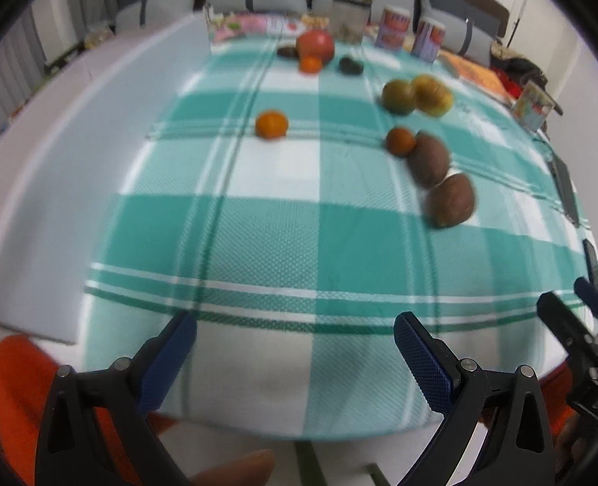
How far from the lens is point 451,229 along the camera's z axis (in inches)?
7.44

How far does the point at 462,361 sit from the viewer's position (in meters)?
0.066

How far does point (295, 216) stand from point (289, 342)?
9.2cm

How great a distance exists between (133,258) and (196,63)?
32.8 cm

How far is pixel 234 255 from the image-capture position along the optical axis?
166 mm

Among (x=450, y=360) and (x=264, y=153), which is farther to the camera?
(x=264, y=153)

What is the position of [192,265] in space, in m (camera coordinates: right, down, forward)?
(-0.076, 0.016, 0.161)

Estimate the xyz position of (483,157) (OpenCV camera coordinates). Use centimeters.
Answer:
(25.8, -11.9, 24.8)

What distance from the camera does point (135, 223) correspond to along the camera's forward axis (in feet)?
0.565

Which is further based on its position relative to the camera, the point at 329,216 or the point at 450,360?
the point at 329,216

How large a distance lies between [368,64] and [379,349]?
0.443 metres

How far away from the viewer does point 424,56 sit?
389 millimetres

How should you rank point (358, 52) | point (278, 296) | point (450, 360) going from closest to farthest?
point (450, 360) → point (278, 296) → point (358, 52)

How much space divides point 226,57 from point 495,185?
1.541 ft

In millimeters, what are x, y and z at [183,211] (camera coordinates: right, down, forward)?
(-94, -26, 179)

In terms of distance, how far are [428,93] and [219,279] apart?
1.081ft

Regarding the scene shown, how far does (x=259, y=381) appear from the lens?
13.1cm

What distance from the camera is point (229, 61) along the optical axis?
311mm

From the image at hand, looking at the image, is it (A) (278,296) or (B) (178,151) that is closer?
(A) (278,296)

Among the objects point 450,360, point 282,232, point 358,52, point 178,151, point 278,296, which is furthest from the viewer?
point 358,52

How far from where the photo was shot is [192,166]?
0.660 ft

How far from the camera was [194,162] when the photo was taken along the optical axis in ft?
0.667

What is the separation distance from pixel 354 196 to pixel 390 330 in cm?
10.9
